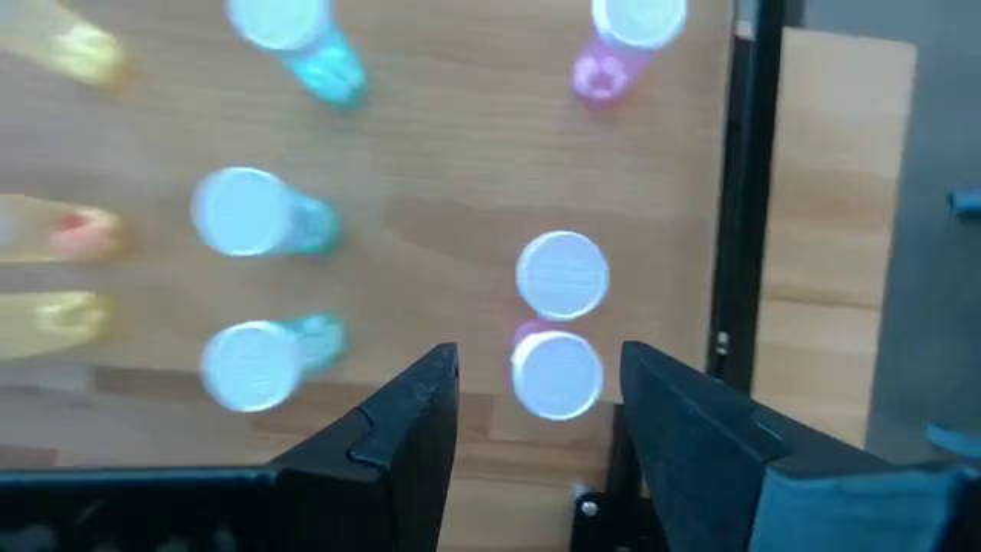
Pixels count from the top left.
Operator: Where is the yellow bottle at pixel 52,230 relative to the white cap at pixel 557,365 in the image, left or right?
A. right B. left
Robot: B. left
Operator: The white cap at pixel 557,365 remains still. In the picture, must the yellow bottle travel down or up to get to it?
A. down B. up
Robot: A. down
